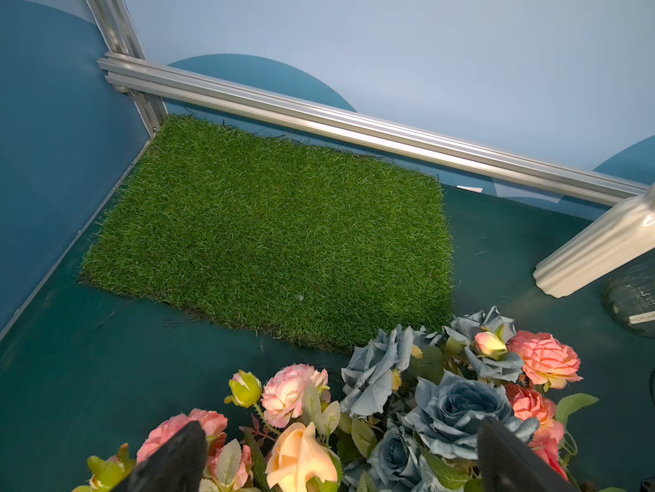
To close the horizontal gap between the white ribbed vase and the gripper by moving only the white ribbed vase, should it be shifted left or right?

Left.

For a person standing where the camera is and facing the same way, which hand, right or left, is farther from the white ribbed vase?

Left.

